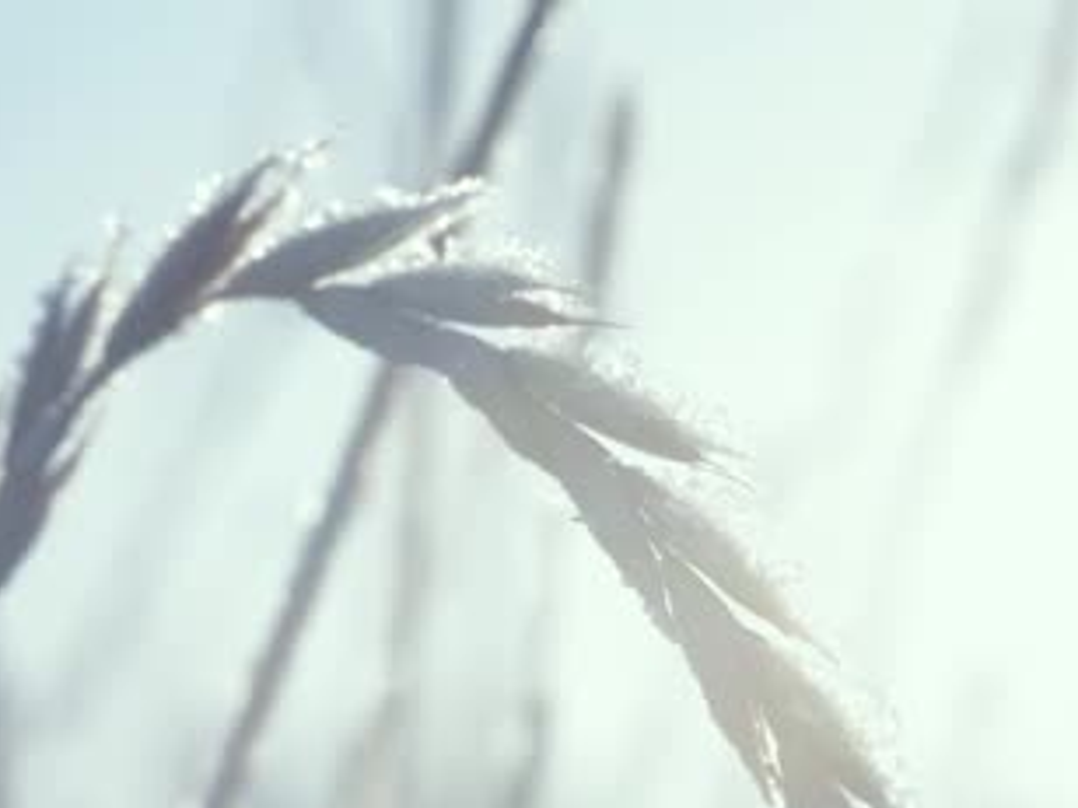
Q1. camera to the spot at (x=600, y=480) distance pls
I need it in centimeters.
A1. Approximately 24.0 centimeters

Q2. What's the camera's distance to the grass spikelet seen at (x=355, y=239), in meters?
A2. Approximately 0.252 meters

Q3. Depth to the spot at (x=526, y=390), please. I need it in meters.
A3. Approximately 0.243 meters

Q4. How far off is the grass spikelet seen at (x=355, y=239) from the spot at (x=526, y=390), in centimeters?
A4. Approximately 1.5 centimeters

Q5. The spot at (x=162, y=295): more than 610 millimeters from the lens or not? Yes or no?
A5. No

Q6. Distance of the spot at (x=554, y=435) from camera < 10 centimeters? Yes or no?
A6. No

